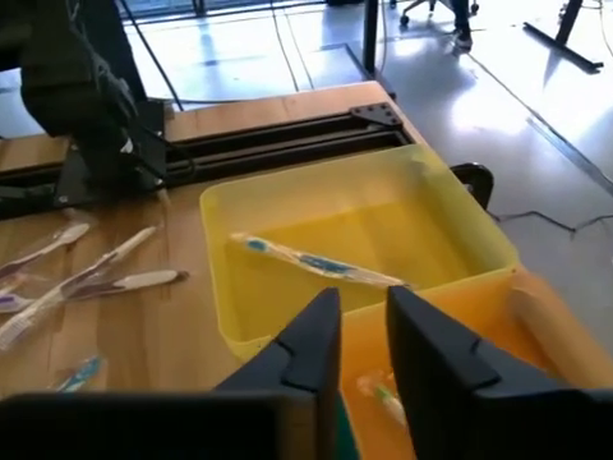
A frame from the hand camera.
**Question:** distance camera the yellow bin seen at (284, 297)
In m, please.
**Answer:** 0.405 metres

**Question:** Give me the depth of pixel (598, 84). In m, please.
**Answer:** 2.367 metres

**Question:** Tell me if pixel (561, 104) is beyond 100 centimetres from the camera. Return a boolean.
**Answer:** true

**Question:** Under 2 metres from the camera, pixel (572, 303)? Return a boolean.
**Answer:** true

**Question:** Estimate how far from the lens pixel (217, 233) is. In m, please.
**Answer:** 0.424 metres

